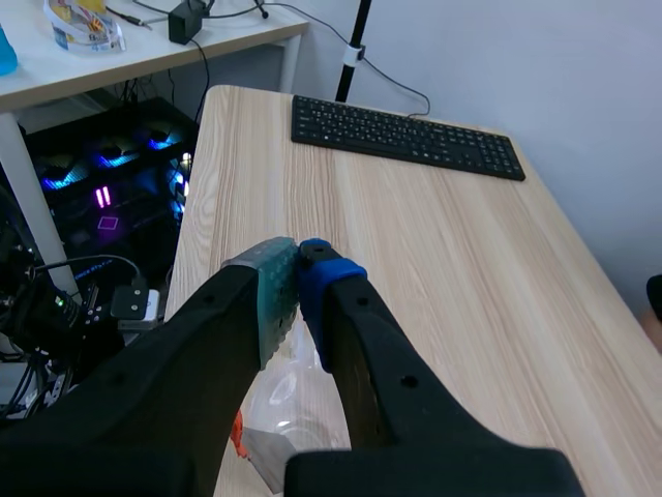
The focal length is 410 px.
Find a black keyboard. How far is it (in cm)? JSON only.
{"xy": [329, 124], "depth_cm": 65.1}
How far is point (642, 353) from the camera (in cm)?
50.0
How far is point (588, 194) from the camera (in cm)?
75.5
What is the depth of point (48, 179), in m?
0.773
